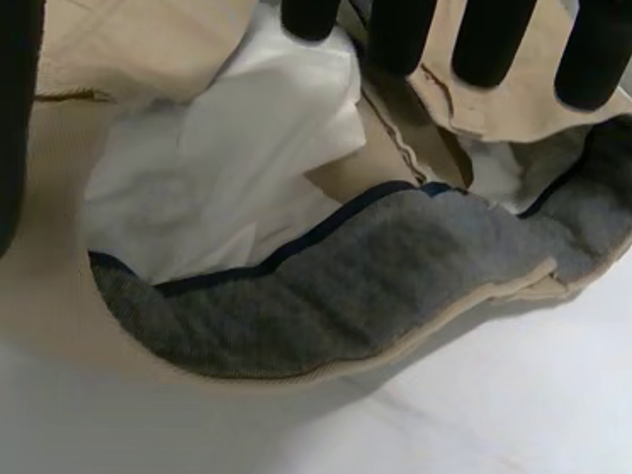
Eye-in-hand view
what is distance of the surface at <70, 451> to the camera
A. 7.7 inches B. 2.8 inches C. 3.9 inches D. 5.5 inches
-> D
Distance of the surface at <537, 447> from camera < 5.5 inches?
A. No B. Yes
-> A
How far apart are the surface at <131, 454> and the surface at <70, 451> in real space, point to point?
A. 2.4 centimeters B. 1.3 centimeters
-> B
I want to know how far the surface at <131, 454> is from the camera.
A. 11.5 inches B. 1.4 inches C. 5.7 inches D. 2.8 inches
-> C
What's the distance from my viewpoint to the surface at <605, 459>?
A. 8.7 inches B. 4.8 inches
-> A
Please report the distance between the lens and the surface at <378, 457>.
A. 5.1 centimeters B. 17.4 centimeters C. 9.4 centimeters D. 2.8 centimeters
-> B
